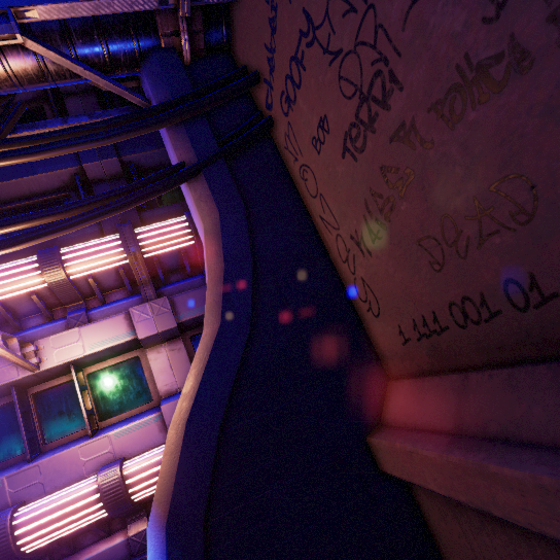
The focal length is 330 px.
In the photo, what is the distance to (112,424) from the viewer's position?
681cm

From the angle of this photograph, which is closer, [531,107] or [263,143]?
[531,107]

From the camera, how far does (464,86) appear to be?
265 centimetres

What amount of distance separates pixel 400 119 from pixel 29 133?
6313 millimetres

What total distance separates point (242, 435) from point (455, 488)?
92.2 inches

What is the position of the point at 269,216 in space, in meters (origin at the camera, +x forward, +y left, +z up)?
(5.28, 0.19, 0.99)

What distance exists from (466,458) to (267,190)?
4.34 m

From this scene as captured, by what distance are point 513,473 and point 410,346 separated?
72.9 inches

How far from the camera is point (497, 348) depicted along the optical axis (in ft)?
9.96

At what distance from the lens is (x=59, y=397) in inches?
274

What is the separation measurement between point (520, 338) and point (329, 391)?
239 cm

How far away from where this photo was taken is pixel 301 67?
4461mm

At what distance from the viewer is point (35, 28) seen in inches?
190

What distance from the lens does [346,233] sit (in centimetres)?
466

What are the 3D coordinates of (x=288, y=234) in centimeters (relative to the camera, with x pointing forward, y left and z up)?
(525, -12, 71)

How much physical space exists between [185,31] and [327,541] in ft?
25.4

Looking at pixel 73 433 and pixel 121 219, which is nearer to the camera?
pixel 73 433

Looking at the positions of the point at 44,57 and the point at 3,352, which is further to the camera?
the point at 3,352

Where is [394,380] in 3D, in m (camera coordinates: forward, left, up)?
(4.63, -1.59, -1.41)

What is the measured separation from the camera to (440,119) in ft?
9.54

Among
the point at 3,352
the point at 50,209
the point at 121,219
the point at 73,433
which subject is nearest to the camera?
the point at 50,209

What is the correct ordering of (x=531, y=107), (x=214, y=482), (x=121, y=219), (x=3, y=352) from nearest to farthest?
(x=531, y=107) → (x=214, y=482) → (x=3, y=352) → (x=121, y=219)

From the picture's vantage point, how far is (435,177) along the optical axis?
3103 millimetres
